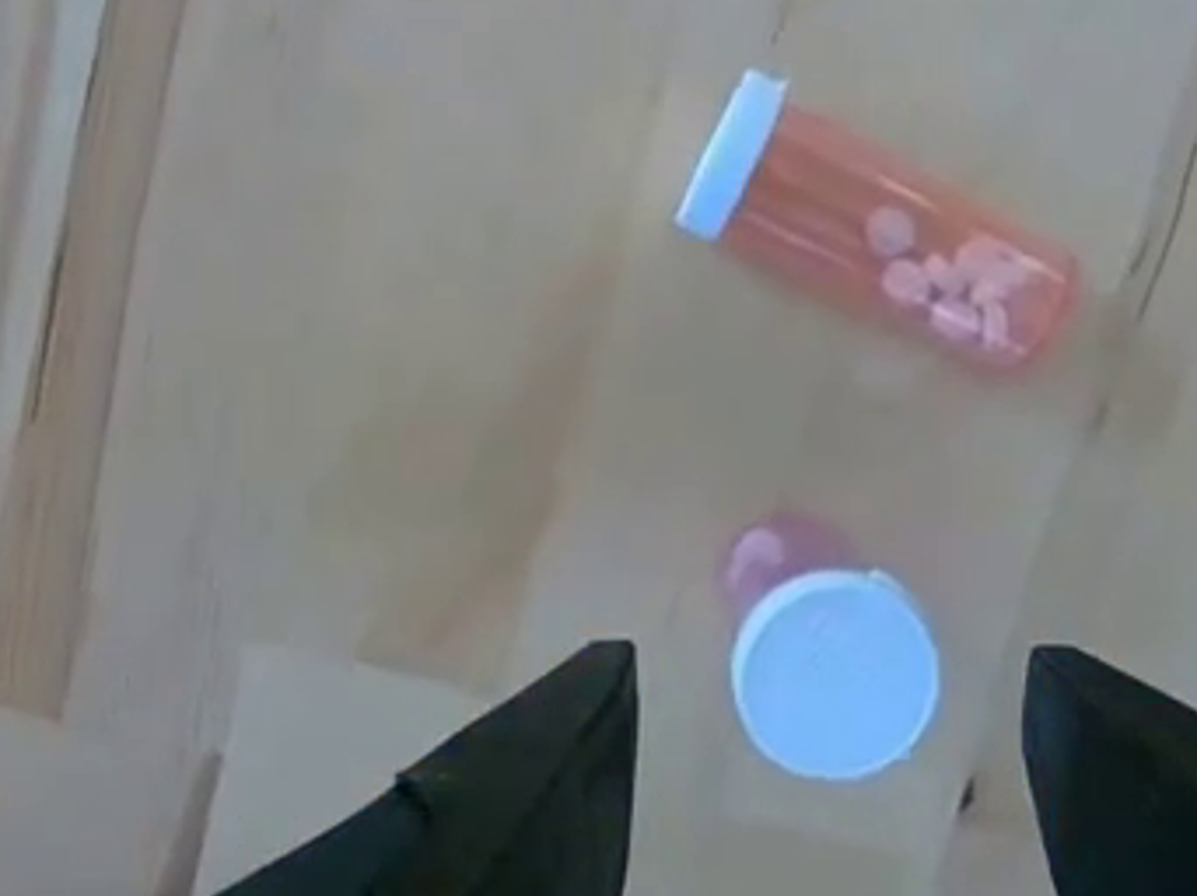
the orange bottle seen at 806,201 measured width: 2.8 centimeters
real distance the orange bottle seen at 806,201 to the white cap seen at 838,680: 9.1 centimeters
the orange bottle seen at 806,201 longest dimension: 6.8 centimeters
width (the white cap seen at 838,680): 2.8 centimeters
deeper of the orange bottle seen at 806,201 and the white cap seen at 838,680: The orange bottle
